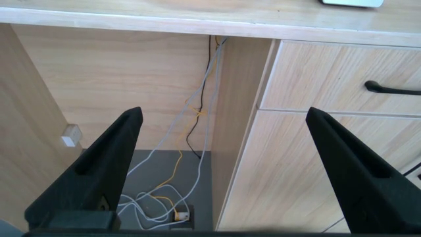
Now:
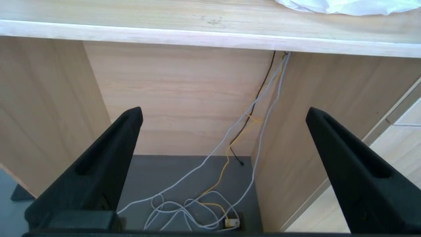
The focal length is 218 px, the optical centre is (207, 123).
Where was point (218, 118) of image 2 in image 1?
[169, 112]
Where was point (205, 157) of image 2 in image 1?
[164, 151]
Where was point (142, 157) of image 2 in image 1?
hidden
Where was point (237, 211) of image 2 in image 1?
[188, 205]
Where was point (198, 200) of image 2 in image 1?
[150, 193]
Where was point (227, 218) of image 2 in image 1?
[175, 211]
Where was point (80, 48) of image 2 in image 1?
[13, 39]
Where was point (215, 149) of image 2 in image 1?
[173, 143]
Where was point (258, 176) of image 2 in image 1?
[212, 171]
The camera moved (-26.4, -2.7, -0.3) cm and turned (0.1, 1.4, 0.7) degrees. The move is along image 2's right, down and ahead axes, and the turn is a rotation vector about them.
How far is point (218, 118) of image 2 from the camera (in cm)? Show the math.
Same point in image 1: (169, 112)
Lens distortion: small
With the camera's turn undone = (169, 112) rotated by (-0.1, -1.4, -0.7) degrees = (163, 113)
Disparity in x = 163 - 218 = -55 px
Pixels from centre = 163 - 207 = -44 px
Depth = (focal length * move right - pixels from centre * move ahead) / disparity = (218 * (-26.4) - (-44) * (-0.3)) / (-55) = (-5755.2 - 13.2) / (-55) = -5768.4 / (-55) = 104.9 cm
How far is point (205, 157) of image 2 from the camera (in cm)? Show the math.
Same point in image 1: (164, 151)
Lens distortion: small
With the camera's turn undone = (164, 151) rotated by (-0.1, -1.4, -0.7) degrees = (159, 152)
Disparity in x = 159 - 205 = -46 px
Pixels from centre = 159 - 207 = -48 px
Depth = (focal length * move right - pixels from centre * move ahead) / disparity = (218 * (-26.4) - (-48) * (-0.3)) / (-46) = (-5755.2 - 14.4) / (-46) = -5769.6 / (-46) = 125.4 cm
